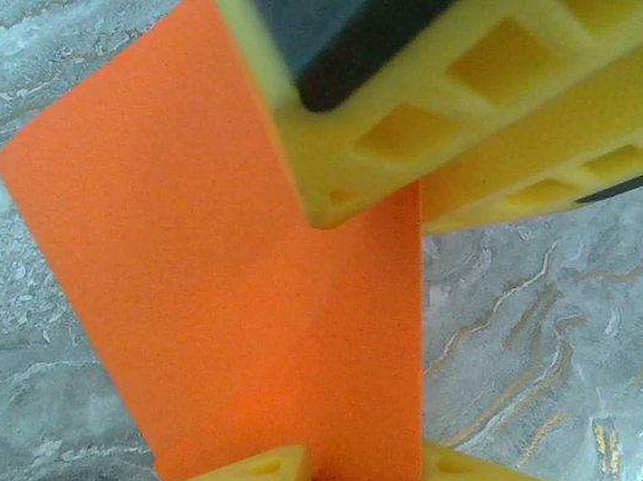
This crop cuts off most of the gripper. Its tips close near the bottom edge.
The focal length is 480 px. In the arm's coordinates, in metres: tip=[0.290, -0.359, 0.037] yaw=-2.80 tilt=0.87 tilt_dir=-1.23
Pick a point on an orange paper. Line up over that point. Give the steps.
Orange paper: at (250, 332)
Going straight down, the gripper lands at: (356, 470)
Error right in the image ≈ -0.024 m
Error up in the image ≈ 0.031 m
Image right, in the arm's axes = (cos(yaw), sin(yaw)) = (cos(-2.80), sin(-2.80)) = (-0.942, -0.335)
Image up, in the arm's axes = (-sin(yaw), cos(yaw)) = (0.335, -0.942)
Move = error right × image right + error up × image up = -0.024 × (-0.942, -0.335) + 0.031 × (0.335, -0.942) = (0.033, -0.021) m
Goal = tip + move = (0.290, -0.359) + (0.033, -0.021) = (0.323, -0.380) m
Distance to move = √(0.033² + (-0.021)²) = 0.039 m
Lined up already (within 0.02 m)? 0.039 ≥ 0.02, so no
